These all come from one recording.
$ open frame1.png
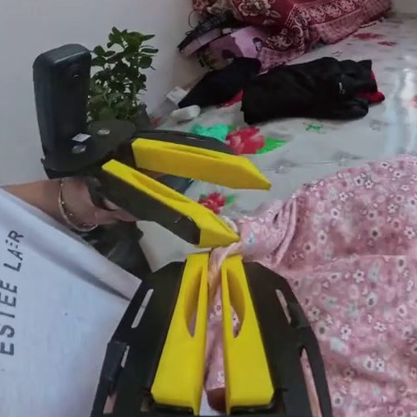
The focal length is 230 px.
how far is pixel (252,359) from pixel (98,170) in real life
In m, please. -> That's roughly 0.132 metres.
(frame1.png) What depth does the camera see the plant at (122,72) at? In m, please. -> The camera is 0.678 metres from the plant at (122,72).
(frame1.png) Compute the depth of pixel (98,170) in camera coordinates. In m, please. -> The depth is 0.136 metres.
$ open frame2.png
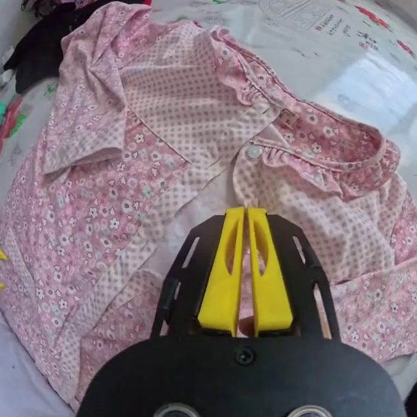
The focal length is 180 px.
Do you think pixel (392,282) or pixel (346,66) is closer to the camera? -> Pixel (392,282) is closer.
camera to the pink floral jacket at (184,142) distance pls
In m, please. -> I'd estimate 0.186 metres.
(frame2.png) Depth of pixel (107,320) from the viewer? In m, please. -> The camera is 0.159 metres from pixel (107,320).
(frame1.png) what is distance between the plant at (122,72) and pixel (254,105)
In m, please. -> Roughly 0.441 metres.
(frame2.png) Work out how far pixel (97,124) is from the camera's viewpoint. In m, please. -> 0.196 metres from the camera.
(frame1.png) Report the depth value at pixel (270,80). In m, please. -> About 0.621 metres from the camera.
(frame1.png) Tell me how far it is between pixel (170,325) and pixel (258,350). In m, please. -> The distance is about 0.031 metres.
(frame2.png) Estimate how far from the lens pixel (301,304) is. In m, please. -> 0.056 metres, roughly.
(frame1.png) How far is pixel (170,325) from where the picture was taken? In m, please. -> About 0.071 metres.
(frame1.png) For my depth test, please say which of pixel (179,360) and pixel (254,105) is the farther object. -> Pixel (254,105) is farther.
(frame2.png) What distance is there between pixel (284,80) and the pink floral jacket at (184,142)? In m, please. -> I get 0.169 metres.
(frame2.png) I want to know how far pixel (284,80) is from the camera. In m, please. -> It's roughly 0.207 metres from the lens.
